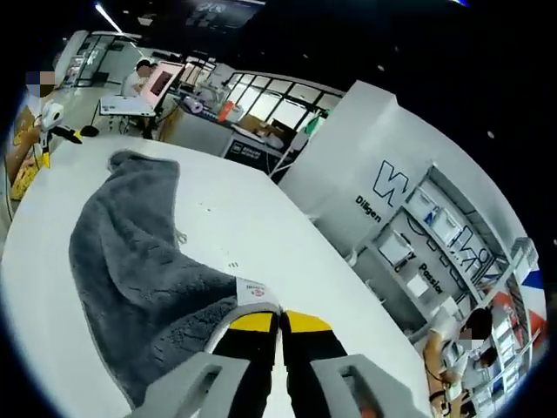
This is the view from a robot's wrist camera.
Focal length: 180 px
Out of pixel column 131, row 214 and pixel column 321, row 99, which one is the farther away? pixel column 321, row 99
Distance of pixel column 182, row 85 from the lens in feet? Just the number. 11.6
Ranking pixel column 298, row 118 and pixel column 424, row 258 by distance from the camera, which comes out farther? pixel column 298, row 118
Quick one: pixel column 367, row 117 or pixel column 134, row 199, which is farther out from the camera? pixel column 367, row 117
